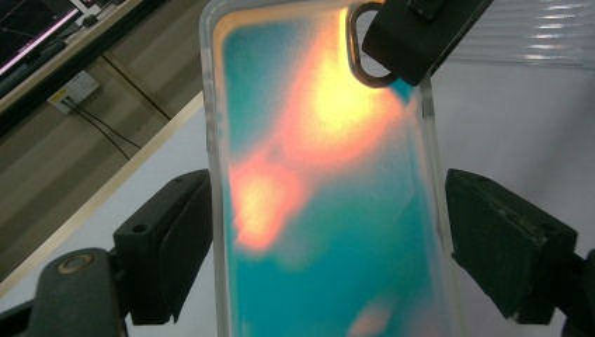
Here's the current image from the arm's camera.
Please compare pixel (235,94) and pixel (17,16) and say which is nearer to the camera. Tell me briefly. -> Of pixel (17,16) and pixel (235,94), the one nearer the lens is pixel (235,94).
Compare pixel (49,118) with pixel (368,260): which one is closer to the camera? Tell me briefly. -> In the comparison between pixel (49,118) and pixel (368,260), the closer to the camera is pixel (368,260).
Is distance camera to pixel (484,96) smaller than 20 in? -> yes
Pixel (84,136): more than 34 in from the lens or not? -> yes
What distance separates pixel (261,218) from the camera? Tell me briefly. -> Relative to the camera, pixel (261,218) sits at a depth of 3.4 in.
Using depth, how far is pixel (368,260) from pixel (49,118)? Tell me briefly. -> Measured point to point, pixel (368,260) and pixel (49,118) are 55.3 in apart.
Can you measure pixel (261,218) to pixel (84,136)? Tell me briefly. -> Pixel (84,136) lies at a distance from pixel (261,218) of about 55.1 in.
